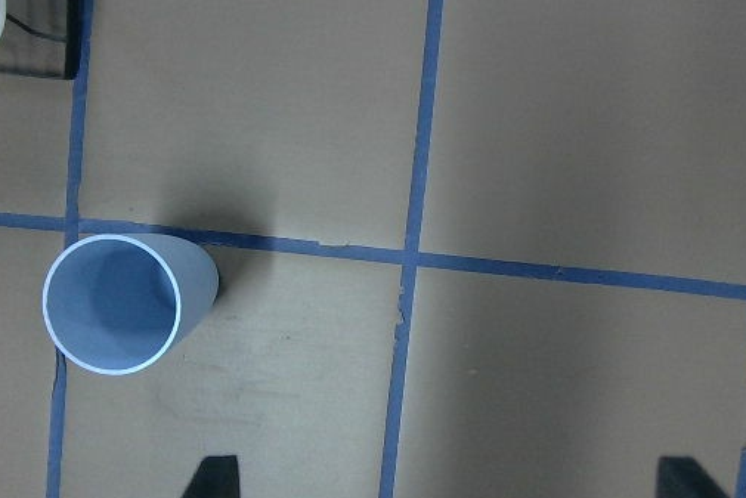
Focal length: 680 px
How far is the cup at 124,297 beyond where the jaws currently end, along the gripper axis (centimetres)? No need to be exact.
29 cm.
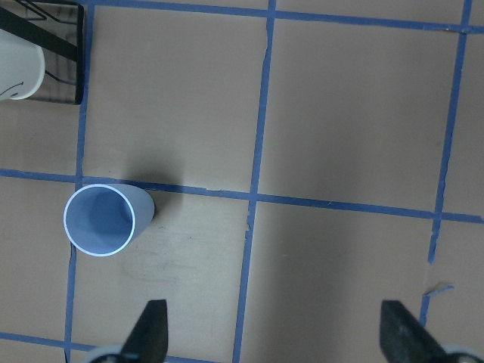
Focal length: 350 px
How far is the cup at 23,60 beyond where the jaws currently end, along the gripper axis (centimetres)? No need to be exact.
22 cm.
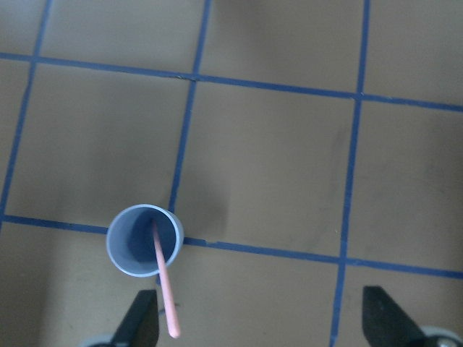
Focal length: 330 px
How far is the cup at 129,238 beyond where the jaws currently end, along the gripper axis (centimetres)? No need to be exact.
26 cm.
